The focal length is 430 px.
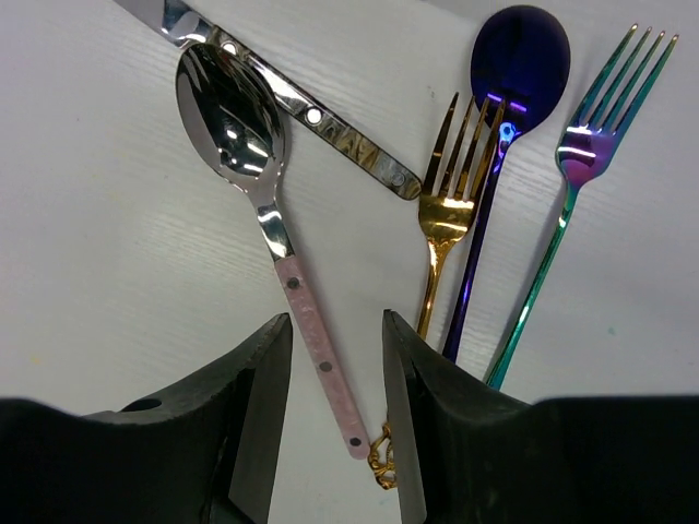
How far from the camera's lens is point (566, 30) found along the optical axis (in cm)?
17.8

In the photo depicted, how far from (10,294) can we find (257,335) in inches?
7.69

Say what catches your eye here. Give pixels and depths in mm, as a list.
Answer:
- gold fork [448, 207]: 196 mm
- knife blade [328, 129]: 194 mm
- purple-blue spoon [519, 55]: 173 mm
- silver spoon [233, 109]: 175 mm
- iridescent fork [595, 131]: 183 mm

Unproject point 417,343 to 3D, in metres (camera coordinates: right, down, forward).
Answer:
(0.017, 0.020, 0.112)

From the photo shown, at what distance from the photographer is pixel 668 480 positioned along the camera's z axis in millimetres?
30

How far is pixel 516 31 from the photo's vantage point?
173mm

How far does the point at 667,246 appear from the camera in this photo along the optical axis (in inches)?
7.65

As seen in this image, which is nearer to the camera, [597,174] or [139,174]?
[597,174]

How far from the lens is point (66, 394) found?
24.5 cm

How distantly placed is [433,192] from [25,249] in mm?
213

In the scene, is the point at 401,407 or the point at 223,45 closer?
the point at 401,407

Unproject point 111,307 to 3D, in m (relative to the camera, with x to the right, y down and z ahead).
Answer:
(-0.128, 0.023, 0.229)

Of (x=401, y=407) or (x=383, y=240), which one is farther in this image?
(x=383, y=240)

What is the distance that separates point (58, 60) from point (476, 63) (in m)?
0.19

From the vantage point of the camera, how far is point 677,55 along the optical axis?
175mm

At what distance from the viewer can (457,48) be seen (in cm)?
18.4

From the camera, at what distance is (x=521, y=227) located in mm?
199

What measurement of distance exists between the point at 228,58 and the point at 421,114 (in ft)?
0.28
